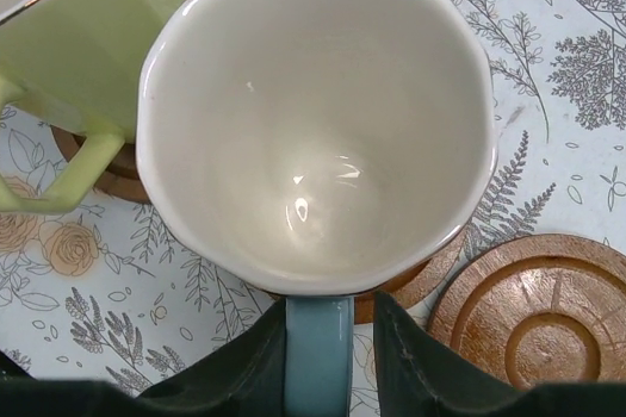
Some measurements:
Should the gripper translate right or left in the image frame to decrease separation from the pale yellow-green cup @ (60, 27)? Left.
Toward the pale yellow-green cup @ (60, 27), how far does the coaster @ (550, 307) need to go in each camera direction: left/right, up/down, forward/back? Left 0.167 m, then up 0.086 m, then back 0.082 m.
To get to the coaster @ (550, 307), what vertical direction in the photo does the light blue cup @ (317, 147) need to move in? Down.
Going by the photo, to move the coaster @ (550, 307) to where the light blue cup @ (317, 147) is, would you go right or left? Left.
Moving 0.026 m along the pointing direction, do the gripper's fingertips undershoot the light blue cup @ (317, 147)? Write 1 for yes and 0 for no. 1
